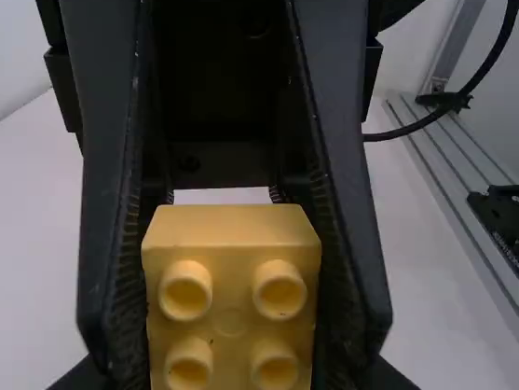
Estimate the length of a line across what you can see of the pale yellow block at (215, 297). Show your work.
Real size ≈ 2.9 cm
Edges: (147, 297), (315, 297)
Size in the image = 315 - 147 = 168 px
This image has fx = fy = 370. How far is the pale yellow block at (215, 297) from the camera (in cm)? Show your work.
Depth = focal length * real size / size in the image = 370 * 2.9 / 168 = 6.4 cm
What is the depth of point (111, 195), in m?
0.055
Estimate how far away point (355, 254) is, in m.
0.050
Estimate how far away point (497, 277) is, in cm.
39.1
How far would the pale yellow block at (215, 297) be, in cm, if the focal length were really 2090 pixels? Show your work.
Depth = focal length * real size / size in the image = 2090 * 2.9 / 168 = 36.1 cm
